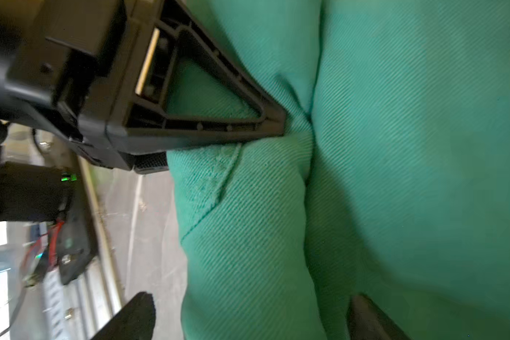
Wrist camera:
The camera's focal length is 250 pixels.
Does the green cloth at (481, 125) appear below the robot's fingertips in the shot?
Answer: No.
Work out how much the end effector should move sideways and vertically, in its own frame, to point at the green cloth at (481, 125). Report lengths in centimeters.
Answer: The gripper should go 9.1 centimeters to the right and 5.8 centimeters up.
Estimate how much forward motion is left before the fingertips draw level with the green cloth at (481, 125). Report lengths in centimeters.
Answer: 2.9 centimeters ahead.
